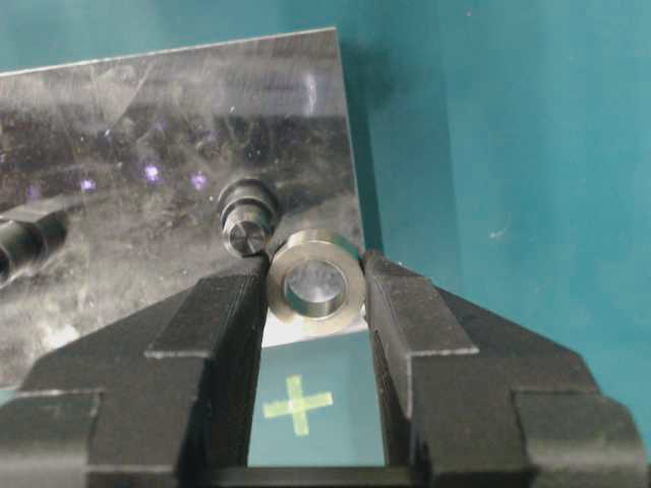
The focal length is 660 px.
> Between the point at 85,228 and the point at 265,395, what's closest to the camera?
point at 85,228
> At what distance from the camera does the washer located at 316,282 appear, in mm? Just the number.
220
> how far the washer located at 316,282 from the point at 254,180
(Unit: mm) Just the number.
41
